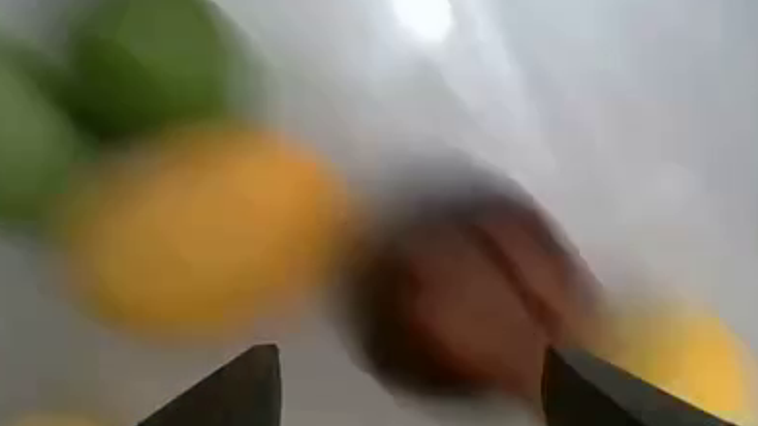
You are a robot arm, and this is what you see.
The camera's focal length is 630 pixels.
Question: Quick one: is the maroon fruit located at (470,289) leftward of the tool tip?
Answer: no

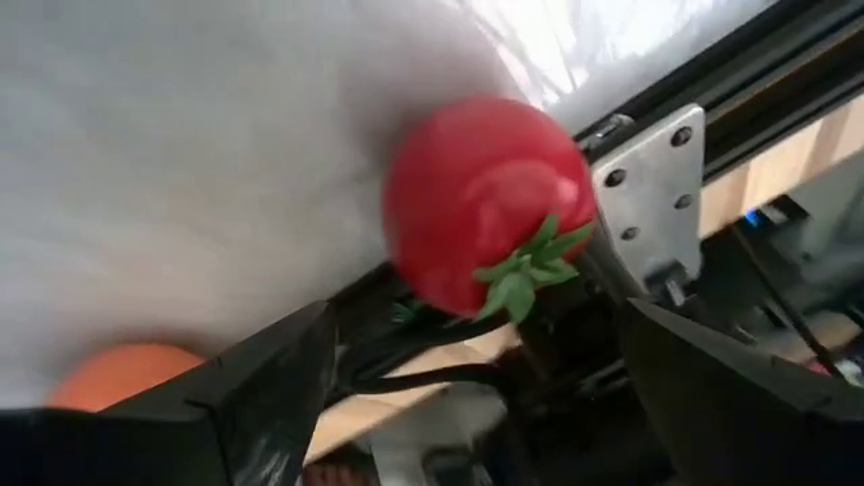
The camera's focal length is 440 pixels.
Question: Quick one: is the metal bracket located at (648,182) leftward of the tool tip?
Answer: no

